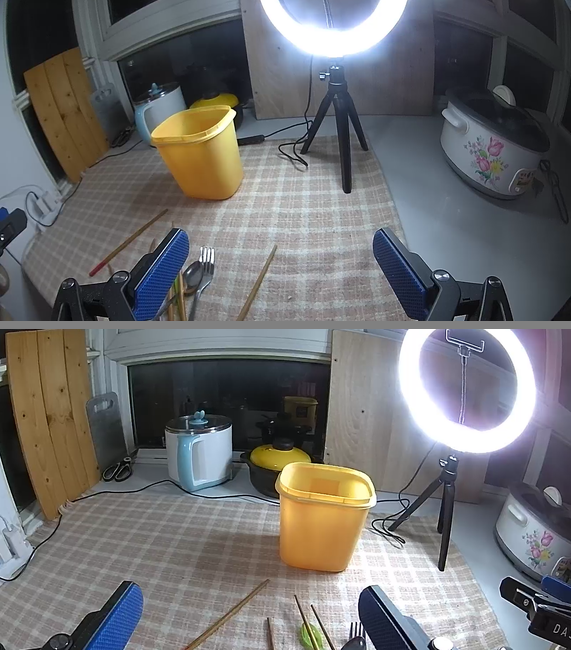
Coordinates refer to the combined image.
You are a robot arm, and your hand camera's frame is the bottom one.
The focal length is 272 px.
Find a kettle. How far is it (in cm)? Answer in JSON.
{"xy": [197, 455], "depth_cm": 59.4}
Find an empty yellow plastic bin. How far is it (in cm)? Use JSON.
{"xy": [323, 517], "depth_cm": 35.5}
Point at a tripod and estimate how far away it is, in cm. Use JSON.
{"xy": [447, 513], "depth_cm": 39.2}
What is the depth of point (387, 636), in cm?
8.0
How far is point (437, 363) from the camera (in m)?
0.500
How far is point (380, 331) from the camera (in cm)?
55.0
